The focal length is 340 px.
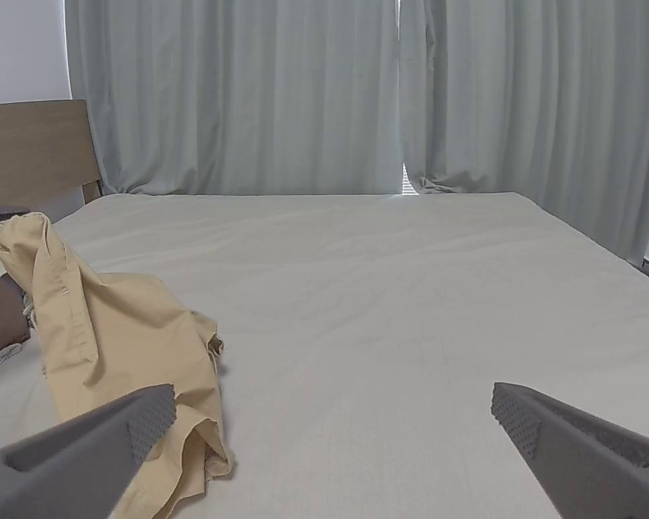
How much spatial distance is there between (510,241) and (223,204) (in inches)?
40.87

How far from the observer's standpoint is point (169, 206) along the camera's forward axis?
131.1 cm

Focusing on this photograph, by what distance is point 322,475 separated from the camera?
0.349 metres

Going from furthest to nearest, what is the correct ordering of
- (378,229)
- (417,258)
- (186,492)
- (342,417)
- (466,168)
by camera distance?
(466,168)
(378,229)
(417,258)
(342,417)
(186,492)

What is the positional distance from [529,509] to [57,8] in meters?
2.143

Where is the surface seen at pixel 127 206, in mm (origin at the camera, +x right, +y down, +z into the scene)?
(-831, -208, 1311)

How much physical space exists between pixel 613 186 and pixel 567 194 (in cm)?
26.9

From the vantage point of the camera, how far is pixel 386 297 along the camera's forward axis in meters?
0.680

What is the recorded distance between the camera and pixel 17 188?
0.990 meters

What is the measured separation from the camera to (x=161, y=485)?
11.92 inches

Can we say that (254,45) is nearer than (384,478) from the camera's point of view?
No

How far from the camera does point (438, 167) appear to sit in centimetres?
138.6

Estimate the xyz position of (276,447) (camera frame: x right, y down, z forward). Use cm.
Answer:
(-5.8, 22.4, 38.3)

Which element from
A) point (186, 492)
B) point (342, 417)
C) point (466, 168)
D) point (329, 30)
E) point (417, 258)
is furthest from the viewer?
point (466, 168)

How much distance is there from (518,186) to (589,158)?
37.1cm

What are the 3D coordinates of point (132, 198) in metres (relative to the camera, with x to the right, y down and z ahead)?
(-0.880, -0.259, 1.423)

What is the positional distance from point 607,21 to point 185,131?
1941mm

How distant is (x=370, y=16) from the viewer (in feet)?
3.701

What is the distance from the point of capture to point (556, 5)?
3.334ft

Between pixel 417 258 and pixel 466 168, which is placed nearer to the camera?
pixel 417 258

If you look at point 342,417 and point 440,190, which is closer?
point 342,417

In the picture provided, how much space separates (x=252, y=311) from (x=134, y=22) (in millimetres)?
1420

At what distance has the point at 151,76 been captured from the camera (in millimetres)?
1268
